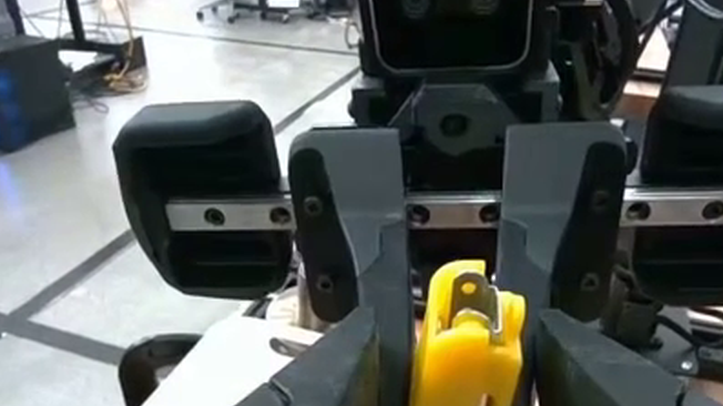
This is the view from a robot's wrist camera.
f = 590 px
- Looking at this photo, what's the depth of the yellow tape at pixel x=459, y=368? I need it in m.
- Approx. 0.091 m
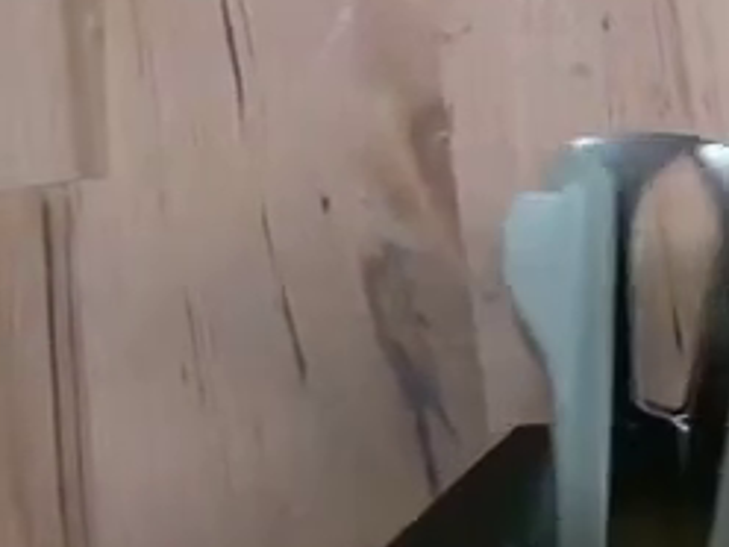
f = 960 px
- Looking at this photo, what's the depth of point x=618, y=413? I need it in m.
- Approx. 0.095 m
